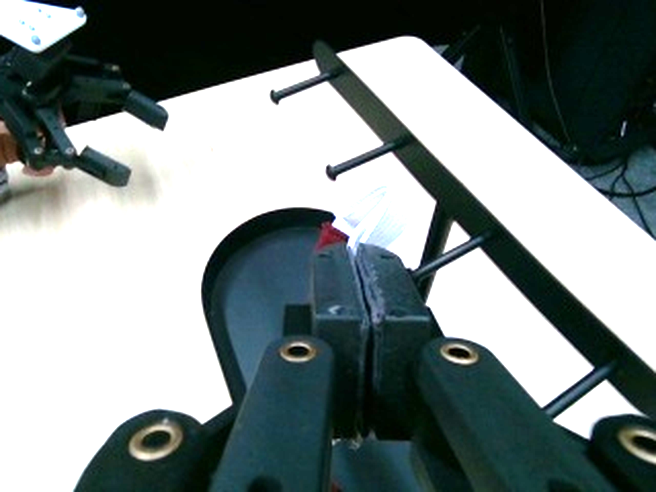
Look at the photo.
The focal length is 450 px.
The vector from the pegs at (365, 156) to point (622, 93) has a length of 1.322 metres.
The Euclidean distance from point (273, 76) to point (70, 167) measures 0.312 metres.
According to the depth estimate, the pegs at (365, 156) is 0.218 metres from the camera.
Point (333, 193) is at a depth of 0.461 metres.
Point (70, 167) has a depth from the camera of 0.364 metres.
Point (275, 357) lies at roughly 0.069 metres from the camera.
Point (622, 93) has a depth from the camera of 1.228 metres.
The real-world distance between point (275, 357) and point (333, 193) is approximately 0.398 metres.
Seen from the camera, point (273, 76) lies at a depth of 0.591 metres.
